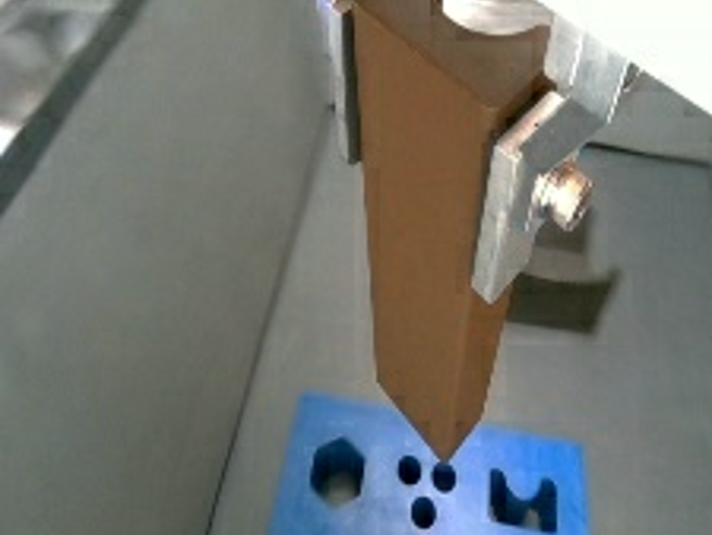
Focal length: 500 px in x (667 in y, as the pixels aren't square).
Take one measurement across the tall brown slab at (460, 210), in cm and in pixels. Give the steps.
Physical size ~ 13.3 cm
Edge pixels: (449, 19), (474, 426)
Size in pixels = sqrt((474 - 449)**2 + (426 - 19)**2) = 408 px
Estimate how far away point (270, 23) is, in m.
0.595
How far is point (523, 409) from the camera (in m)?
0.461
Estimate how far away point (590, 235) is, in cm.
56.7
